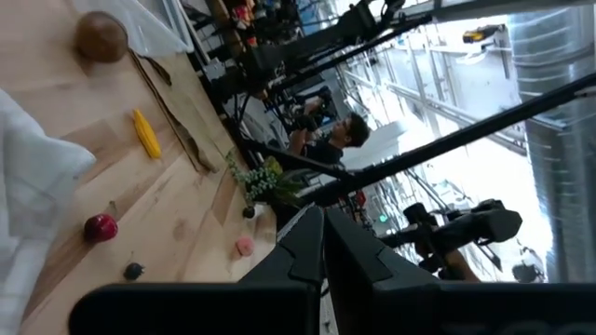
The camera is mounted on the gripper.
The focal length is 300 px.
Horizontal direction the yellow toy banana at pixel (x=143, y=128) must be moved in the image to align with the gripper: right.
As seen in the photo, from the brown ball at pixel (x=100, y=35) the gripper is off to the right.
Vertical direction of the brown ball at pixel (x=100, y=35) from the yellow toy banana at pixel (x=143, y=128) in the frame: up
